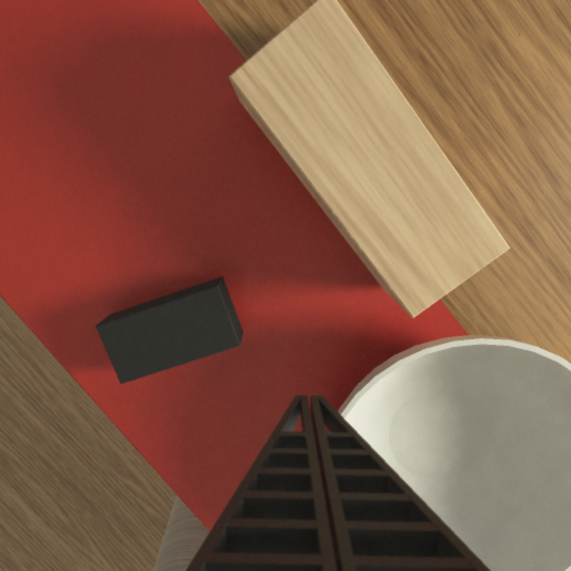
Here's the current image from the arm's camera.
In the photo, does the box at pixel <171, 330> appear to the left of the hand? yes
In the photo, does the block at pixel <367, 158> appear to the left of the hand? no
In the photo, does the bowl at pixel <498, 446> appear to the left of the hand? no
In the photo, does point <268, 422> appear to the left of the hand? yes
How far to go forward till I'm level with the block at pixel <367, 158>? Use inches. 3.6 in
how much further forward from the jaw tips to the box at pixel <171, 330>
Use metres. 0.131 m
